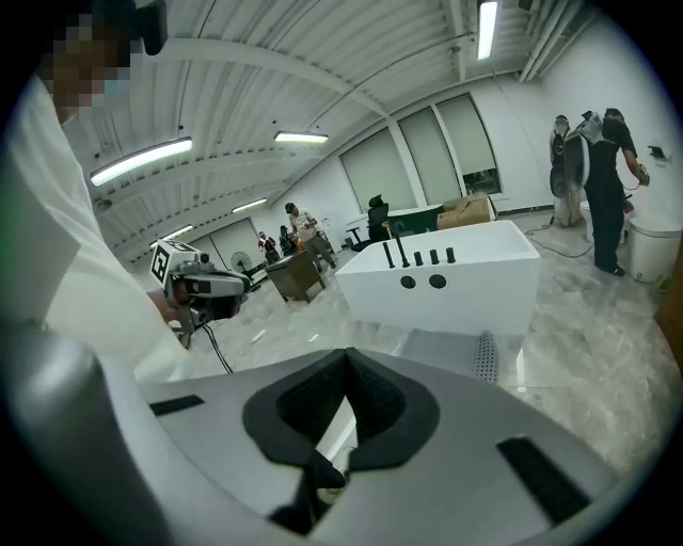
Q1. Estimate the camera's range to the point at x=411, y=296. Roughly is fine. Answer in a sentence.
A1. The point at x=411, y=296 sits 1.1 meters from the camera.

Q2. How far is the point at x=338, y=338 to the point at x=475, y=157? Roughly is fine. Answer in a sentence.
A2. distance from the point at x=338, y=338 to the point at x=475, y=157 is roughly 4.0 meters

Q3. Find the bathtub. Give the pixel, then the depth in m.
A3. x=449, y=287, 0.9 meters

